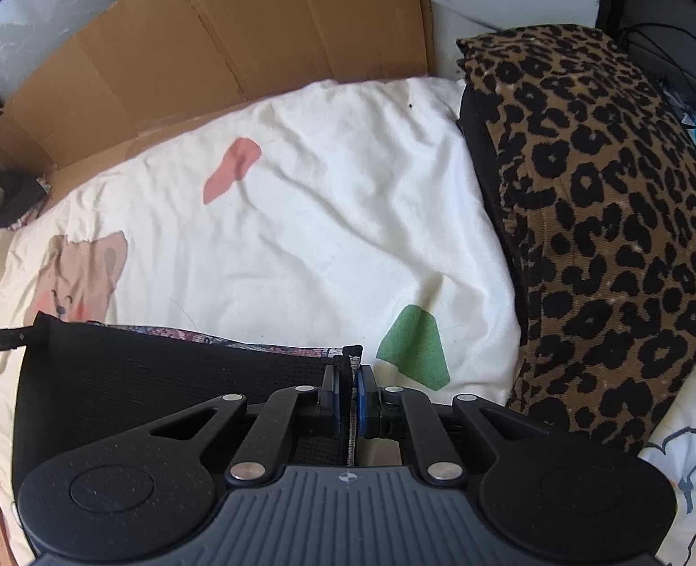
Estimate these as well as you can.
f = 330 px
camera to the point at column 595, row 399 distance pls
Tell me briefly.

Roughly 143 mm.

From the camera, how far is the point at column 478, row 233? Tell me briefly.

Approximately 207 mm.

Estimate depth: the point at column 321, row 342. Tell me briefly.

209 mm, roughly.

